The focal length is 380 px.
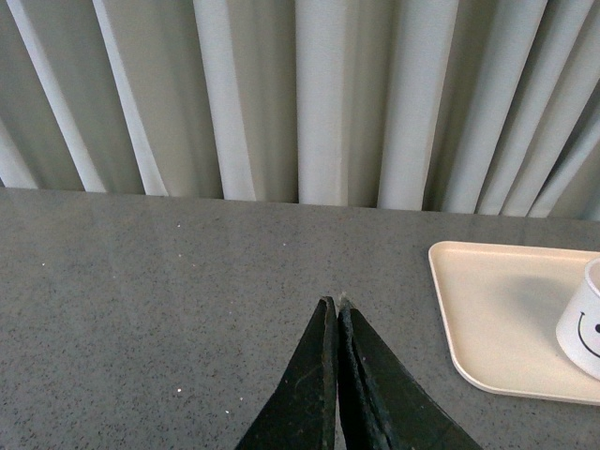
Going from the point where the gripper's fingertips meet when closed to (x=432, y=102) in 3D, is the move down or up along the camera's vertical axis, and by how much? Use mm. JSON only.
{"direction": "up", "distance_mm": 189}

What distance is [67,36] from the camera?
503mm

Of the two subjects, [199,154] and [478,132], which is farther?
[199,154]

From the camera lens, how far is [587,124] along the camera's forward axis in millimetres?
502

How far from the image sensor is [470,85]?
505mm

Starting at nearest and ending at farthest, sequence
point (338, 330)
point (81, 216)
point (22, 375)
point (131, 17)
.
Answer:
point (338, 330) < point (22, 375) < point (131, 17) < point (81, 216)

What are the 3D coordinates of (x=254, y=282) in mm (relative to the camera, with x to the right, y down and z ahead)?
(-55, 64, 460)

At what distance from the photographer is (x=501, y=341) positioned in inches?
15.04

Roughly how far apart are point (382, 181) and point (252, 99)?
236 mm

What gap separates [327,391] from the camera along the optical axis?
66 mm

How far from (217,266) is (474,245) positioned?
0.349 m

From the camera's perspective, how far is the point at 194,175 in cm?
64.8

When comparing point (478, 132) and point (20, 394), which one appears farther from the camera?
point (478, 132)

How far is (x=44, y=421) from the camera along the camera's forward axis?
311 millimetres

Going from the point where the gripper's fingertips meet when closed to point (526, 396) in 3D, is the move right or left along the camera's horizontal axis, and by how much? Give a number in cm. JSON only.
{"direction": "right", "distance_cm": 19.0}

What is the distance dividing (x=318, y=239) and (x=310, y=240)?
11 millimetres

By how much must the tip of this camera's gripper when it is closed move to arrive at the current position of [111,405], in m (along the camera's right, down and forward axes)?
(-0.172, 0.130, 0.220)

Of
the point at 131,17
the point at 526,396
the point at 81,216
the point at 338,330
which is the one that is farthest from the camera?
the point at 81,216

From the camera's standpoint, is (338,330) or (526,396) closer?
(338,330)

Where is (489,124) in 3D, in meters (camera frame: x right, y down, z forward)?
(0.256, -0.143, 0.499)

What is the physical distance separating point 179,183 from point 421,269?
41.4cm

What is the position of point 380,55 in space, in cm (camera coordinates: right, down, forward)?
(10.9, -23.6, 50.1)

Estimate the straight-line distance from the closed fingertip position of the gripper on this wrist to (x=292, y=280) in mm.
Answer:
363

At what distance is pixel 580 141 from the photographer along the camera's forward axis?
51.3 cm

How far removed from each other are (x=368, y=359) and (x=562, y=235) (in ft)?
1.986

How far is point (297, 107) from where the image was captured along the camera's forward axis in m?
0.537

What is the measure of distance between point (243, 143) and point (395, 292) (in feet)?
0.995
